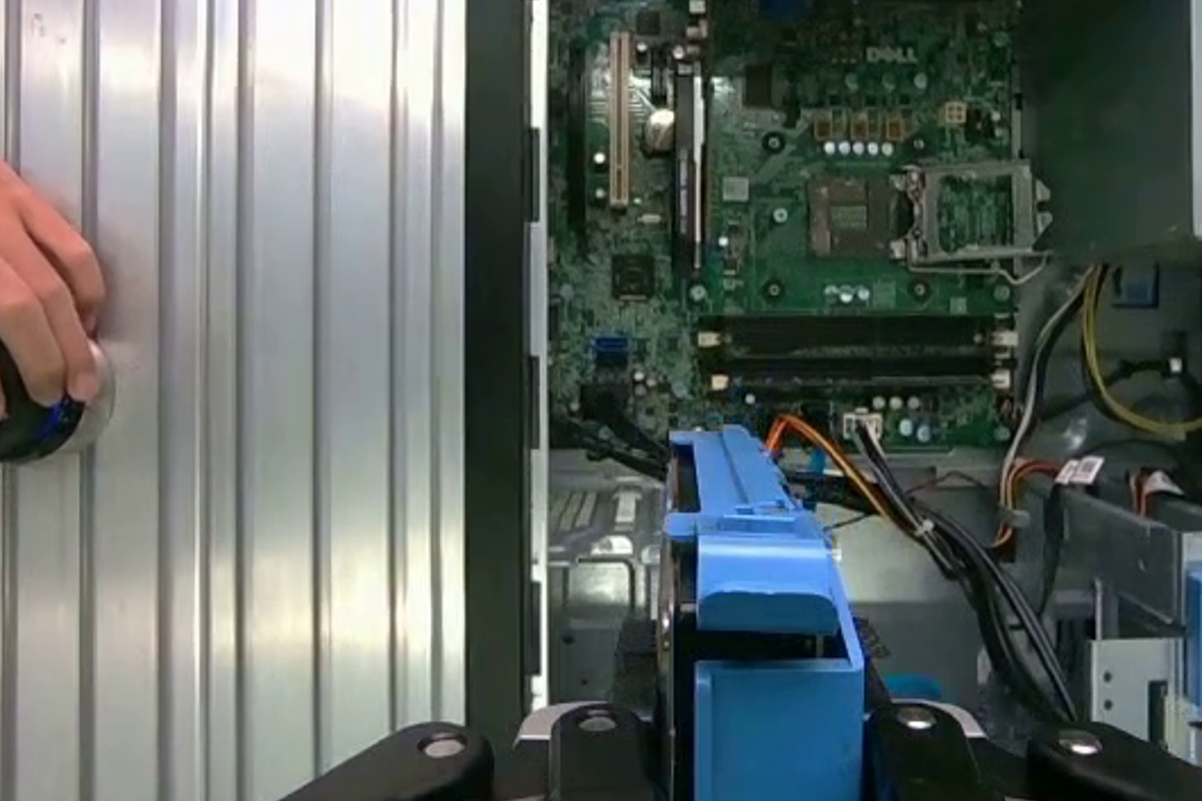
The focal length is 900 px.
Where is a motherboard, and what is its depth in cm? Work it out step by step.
Location: (794, 212)
Opposite edges: (778, 411), (800, 15)
Span in the image = sqrt((800 - 778)^2 + (411 - 15)^2) = 397 px
Physical span: about 20.3 cm
Depth = focal length * physical span / span in the image = 900 * 20.3 / 397 = 46.0 cm
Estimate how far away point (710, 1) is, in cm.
45.7
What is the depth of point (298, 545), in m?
0.464
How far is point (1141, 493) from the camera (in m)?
0.402
